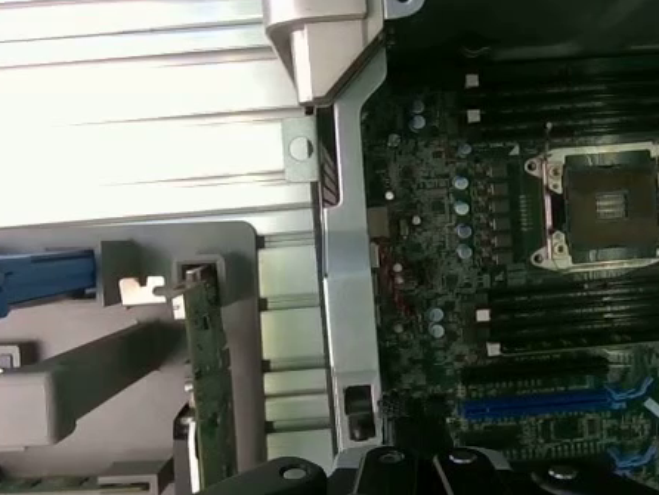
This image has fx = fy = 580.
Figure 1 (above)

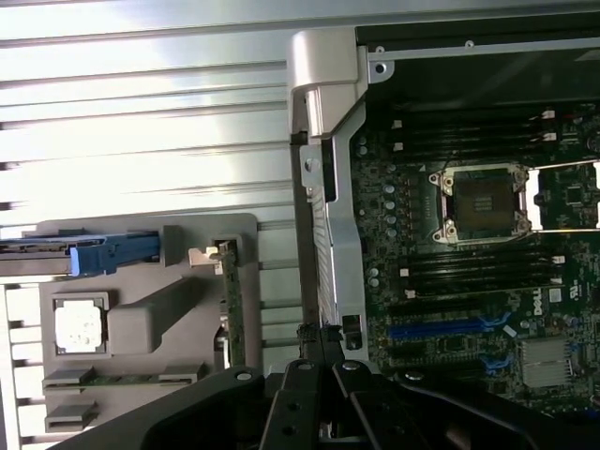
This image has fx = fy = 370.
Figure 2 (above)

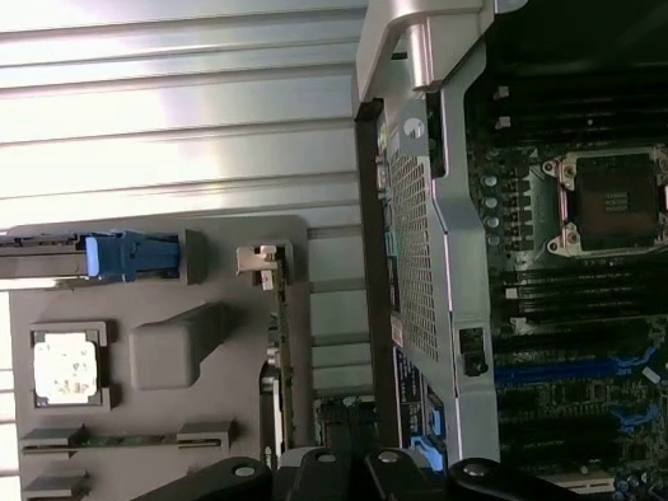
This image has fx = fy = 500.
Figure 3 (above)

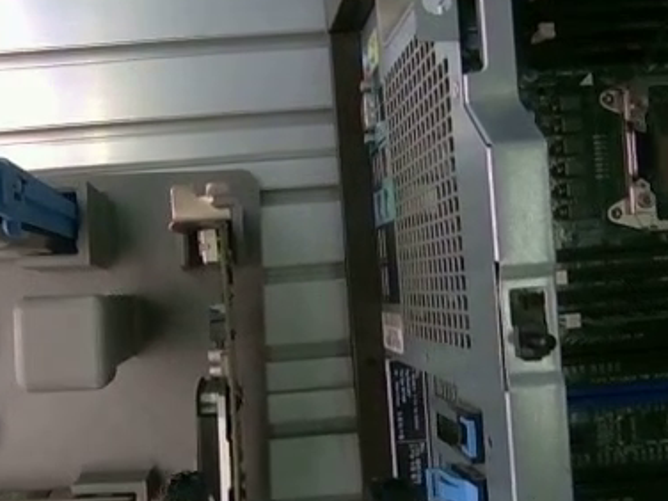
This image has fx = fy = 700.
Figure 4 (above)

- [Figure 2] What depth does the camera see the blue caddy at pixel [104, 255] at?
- 231 mm
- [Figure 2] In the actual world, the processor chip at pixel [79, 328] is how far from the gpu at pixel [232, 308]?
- 165 mm
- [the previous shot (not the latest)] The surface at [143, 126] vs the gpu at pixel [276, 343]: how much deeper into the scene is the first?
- 72 mm
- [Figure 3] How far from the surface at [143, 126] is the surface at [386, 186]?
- 183 mm
